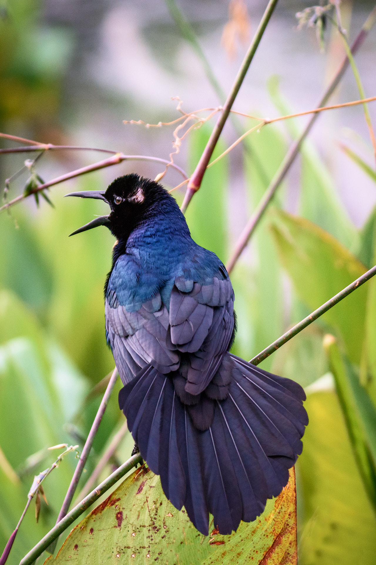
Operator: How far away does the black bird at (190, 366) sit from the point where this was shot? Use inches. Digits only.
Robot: 21.0
